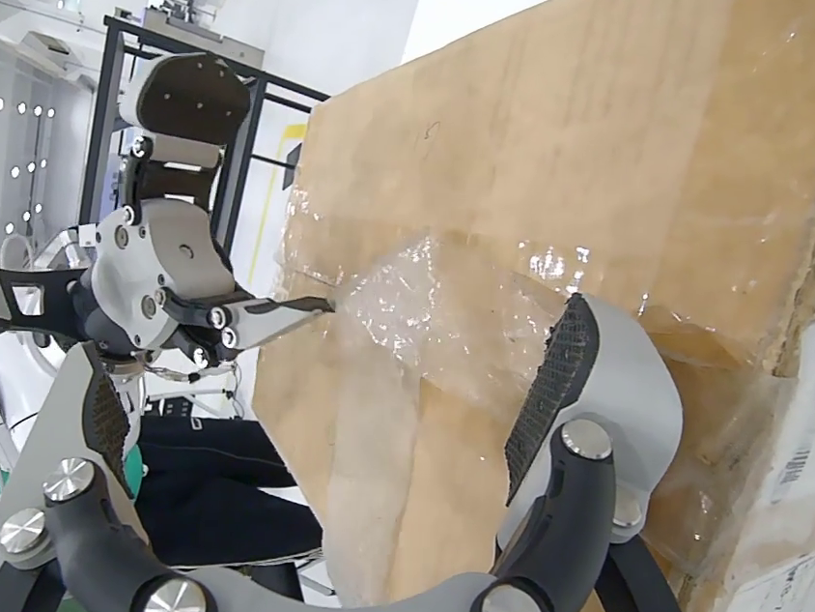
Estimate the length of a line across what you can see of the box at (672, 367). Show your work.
True size ≈ 17.9 cm
Opposite edges: (530, 9), (760, 588)
Apparent size = √((760 − 530)² + (588 − 9)²) = 623 px
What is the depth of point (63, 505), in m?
0.075
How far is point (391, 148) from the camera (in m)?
0.226
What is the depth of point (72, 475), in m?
0.080
